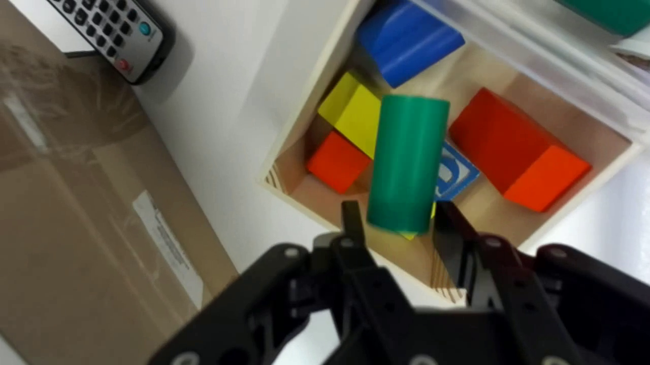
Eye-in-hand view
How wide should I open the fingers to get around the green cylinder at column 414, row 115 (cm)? approximately 2.8 cm
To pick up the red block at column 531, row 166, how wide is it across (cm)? approximately 3.2 cm
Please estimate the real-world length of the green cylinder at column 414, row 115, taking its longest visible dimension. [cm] approximately 5.9 cm
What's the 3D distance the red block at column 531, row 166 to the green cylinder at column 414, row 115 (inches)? approximately 2.1 in
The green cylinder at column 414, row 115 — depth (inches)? approximately 6.2 in
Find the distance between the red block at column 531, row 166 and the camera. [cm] approximately 15.6 cm
